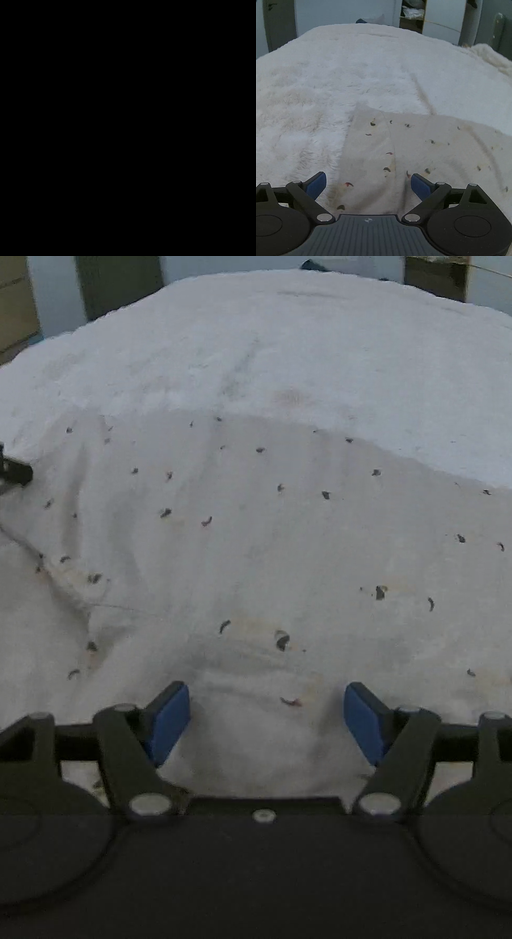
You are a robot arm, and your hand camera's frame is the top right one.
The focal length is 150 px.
Point (398,225) and point (278,239): which one is nearer to the camera?
Answer:
point (278,239)
What is the depth value of point (460,237)?
Answer:
roughly 43 mm
i need the depth for point (345,238)
Answer:
roughly 44 mm
how far is point (278,239) from point (460,237) in real life
Answer:
roughly 74 mm
